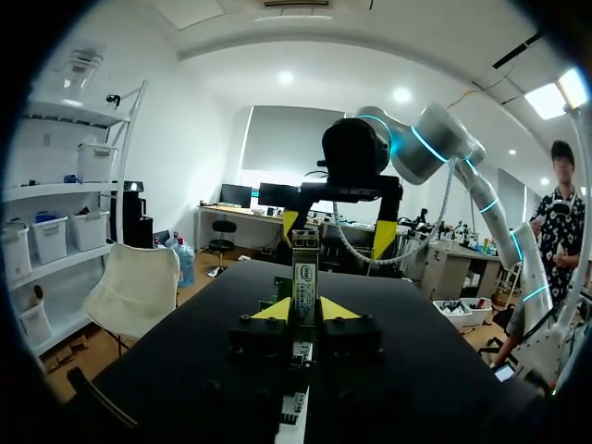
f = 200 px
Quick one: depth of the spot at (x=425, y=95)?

6 feet

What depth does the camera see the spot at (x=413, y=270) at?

7 feet

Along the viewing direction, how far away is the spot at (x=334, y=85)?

7 feet

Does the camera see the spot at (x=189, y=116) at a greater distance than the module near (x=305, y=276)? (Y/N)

Y

